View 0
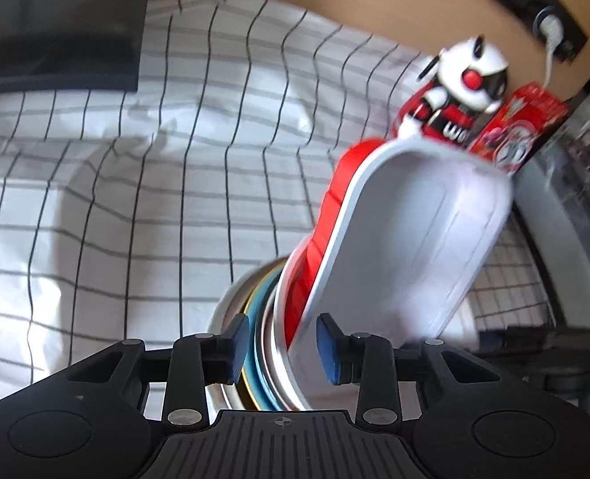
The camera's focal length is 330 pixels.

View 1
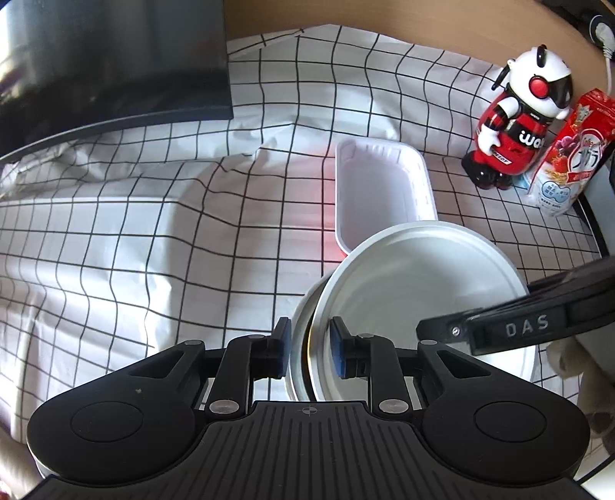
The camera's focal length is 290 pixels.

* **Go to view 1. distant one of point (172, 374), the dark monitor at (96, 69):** the dark monitor at (96, 69)
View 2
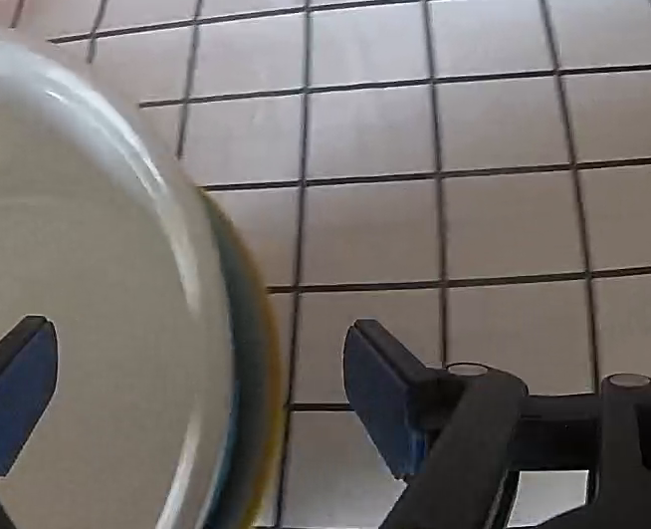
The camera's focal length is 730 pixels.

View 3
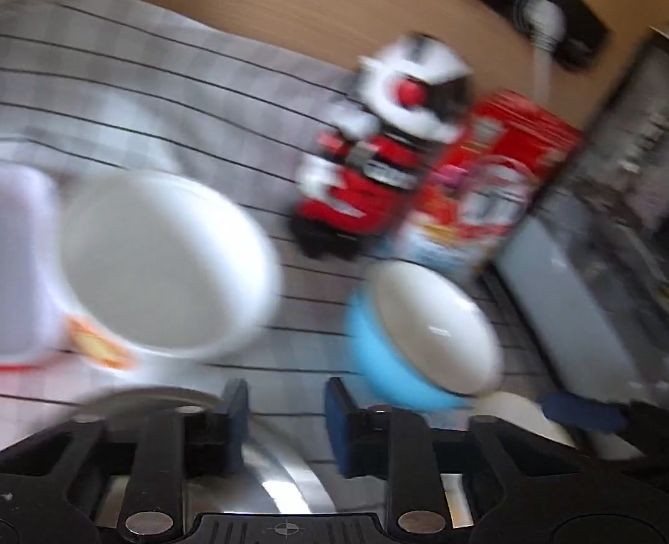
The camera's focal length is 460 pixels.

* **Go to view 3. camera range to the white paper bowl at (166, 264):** 33.7 cm
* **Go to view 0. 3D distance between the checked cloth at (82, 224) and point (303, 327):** 20.8 cm
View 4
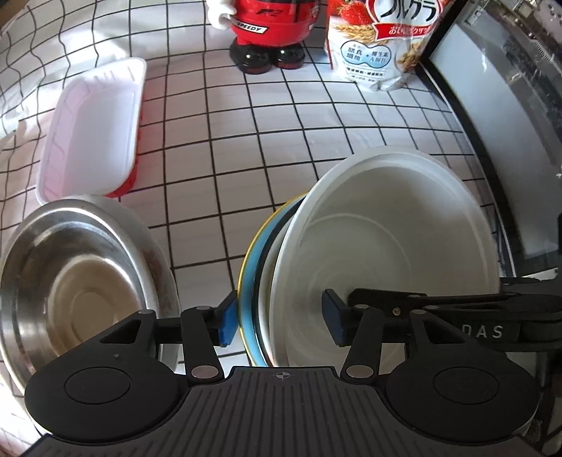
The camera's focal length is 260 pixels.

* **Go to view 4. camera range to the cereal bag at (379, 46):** 22.1 cm
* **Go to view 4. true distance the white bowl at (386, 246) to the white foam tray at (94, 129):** 31.2 cm
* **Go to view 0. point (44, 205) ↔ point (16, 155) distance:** 7.4 cm
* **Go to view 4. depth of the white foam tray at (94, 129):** 22.4 cm
